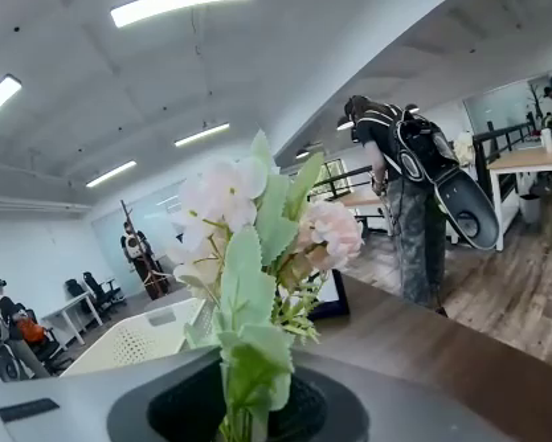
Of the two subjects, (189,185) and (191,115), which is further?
(191,115)

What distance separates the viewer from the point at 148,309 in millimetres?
761

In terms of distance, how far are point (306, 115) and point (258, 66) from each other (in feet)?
4.536

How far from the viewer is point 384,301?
1.244 feet

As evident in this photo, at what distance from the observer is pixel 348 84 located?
2519 mm

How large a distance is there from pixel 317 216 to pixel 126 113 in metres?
4.753

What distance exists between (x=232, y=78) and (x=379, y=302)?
4.587 metres

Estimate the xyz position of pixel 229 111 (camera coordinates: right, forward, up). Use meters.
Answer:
(-1.089, 4.720, 2.772)

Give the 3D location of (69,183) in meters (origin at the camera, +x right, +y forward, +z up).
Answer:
(-5.076, 3.492, 1.155)

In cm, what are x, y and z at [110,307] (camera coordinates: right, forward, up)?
(-379.9, 340.3, -193.4)

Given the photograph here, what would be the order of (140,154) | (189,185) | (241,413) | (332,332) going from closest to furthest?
1. (241,413)
2. (189,185)
3. (332,332)
4. (140,154)

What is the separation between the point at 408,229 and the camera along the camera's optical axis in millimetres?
1176

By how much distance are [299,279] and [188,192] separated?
0.083 metres

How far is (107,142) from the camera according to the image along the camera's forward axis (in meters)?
3.547

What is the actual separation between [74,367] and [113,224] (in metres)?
5.530

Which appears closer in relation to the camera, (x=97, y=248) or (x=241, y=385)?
(x=241, y=385)

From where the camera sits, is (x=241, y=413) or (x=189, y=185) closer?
(x=241, y=413)

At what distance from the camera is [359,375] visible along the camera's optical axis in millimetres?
63

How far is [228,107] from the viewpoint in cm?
460.5

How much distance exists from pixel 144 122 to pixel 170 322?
4.939 meters

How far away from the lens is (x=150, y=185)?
4436 mm

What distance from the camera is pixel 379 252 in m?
2.378

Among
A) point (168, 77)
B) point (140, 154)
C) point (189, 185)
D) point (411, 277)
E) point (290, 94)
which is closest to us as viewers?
point (189, 185)
